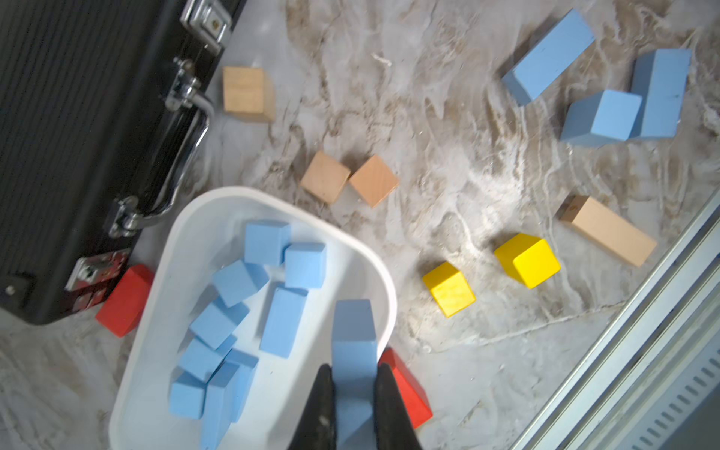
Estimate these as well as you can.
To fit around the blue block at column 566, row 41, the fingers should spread 0.029 meters.
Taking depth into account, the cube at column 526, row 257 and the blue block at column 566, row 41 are 0.159 meters apart.
